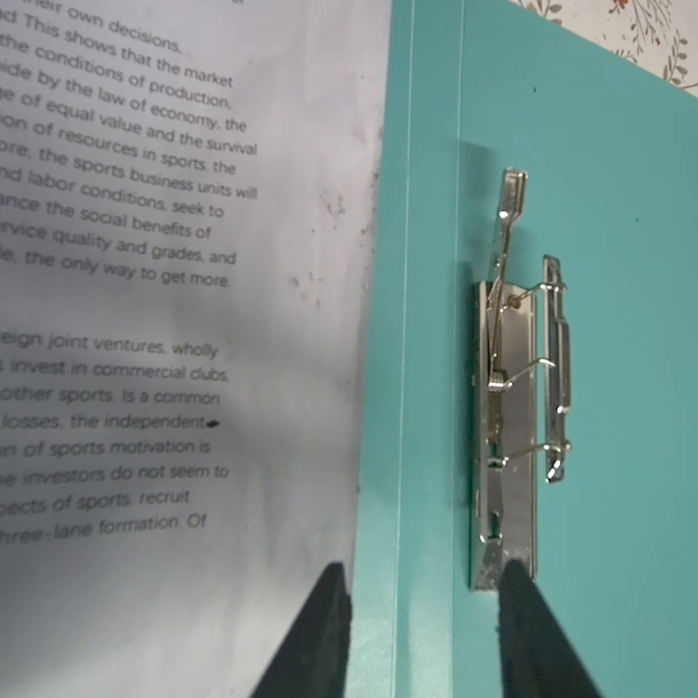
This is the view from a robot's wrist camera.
### Do you need to move left to be aligned with the teal folder? (yes/no)
No.

### Does reaching the metal clip mean moving the hand left or right? Reply in plain English.
It's right for the metal clip.

### Looking down the gripper's axis, how far ahead of the tips is the metal clip? Round it. Reply in plain English.
Approximately 0.07 m.

### Approach-axis distance from fingertips to the teal folder, please. Round it. Reply in plain English.
0.08 m ahead.

